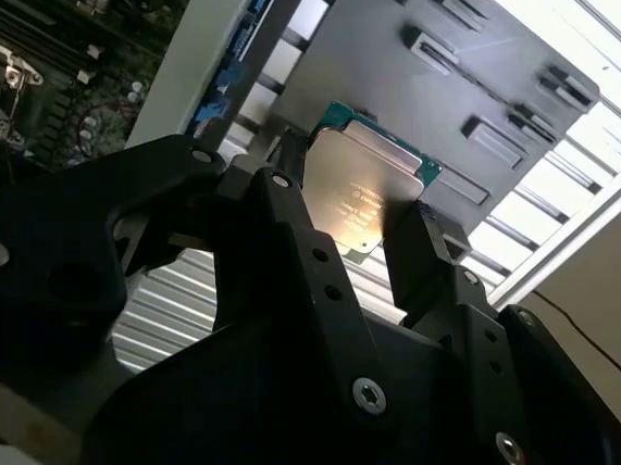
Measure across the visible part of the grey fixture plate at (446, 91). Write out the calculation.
Real size ≈ 21.6 cm
Edge pixels: (327, 15), (544, 154)
Apparent size = sqrt((544 - 327)^2 + (154 - 15)^2) = 258 px
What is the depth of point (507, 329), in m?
0.11
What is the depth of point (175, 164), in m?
0.10
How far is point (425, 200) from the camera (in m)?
0.39
